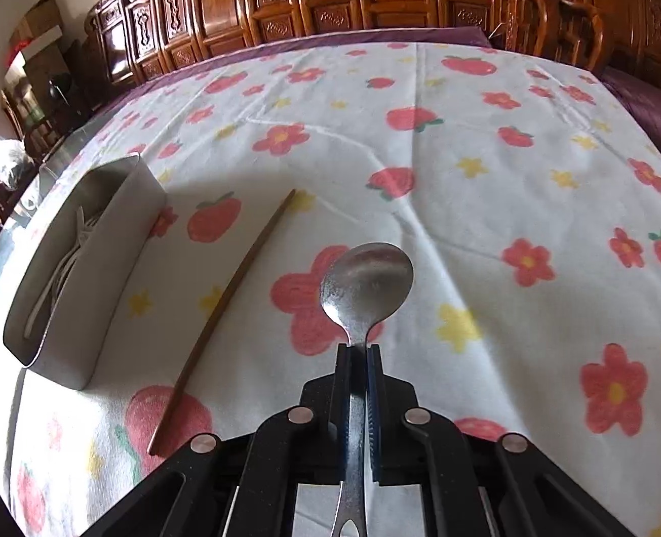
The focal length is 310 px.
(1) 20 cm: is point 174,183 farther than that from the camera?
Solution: yes
